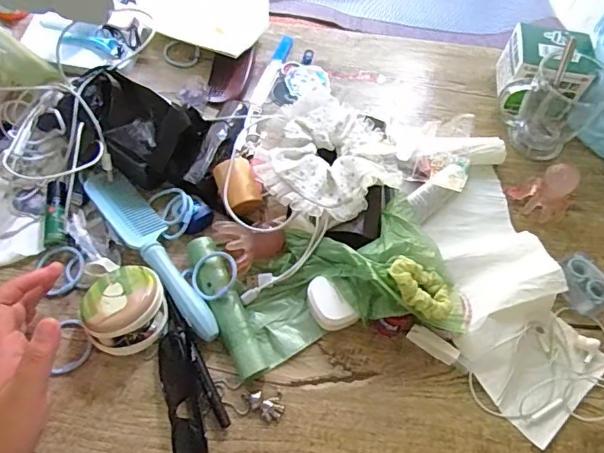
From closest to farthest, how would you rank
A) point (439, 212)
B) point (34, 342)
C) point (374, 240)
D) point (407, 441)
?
point (34, 342) < point (407, 441) < point (374, 240) < point (439, 212)

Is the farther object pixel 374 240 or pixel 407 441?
pixel 374 240

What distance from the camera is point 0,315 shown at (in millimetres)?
363

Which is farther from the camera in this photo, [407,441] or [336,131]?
[336,131]

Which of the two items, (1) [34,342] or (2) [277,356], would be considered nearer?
(1) [34,342]

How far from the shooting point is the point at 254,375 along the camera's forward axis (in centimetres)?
42.7

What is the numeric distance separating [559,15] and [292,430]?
3.232 ft

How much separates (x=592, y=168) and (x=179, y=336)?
512mm

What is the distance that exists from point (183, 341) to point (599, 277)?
0.41 meters

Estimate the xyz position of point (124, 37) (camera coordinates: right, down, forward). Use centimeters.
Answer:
(-22.6, -24.0, 61.9)

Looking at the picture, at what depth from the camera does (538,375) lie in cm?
44.9

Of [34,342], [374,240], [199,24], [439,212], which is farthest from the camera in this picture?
[199,24]

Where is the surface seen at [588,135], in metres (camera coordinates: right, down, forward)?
(0.344, -0.110, 0.586)

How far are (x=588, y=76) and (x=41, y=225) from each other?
618 mm

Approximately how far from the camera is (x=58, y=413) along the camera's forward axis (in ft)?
1.35

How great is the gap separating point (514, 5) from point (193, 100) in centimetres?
79.9

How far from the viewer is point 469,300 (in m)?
0.46

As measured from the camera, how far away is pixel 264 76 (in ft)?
2.02

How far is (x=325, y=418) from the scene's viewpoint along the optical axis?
16.68 inches

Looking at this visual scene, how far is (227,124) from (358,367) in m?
0.30

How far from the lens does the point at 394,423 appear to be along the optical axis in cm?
42.5

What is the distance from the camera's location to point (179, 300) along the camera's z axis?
0.44 meters

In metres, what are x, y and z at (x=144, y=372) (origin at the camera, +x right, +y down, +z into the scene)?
(-0.140, 0.130, 0.434)
